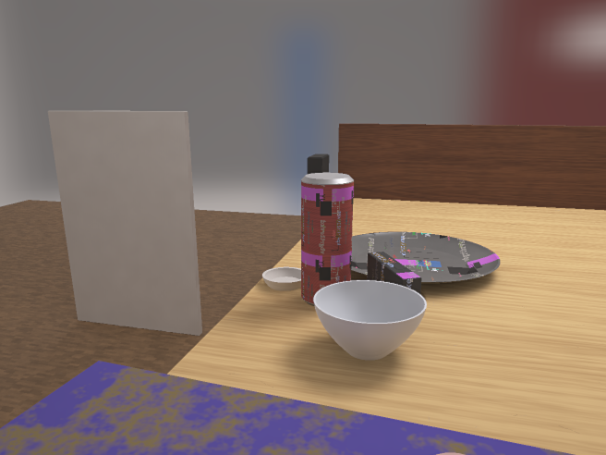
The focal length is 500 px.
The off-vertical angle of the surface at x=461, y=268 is 90°.
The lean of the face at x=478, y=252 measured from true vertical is 66°.
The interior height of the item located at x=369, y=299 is 4.4 cm.
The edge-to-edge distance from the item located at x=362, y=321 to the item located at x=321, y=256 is 4.4 cm.
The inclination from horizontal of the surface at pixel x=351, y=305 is 59°.
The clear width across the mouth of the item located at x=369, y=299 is 9.0 cm.
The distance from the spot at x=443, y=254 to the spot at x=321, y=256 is 25.1 cm.
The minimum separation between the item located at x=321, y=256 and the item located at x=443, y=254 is 2.8 cm.
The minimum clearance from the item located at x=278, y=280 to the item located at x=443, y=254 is 4.1 cm.
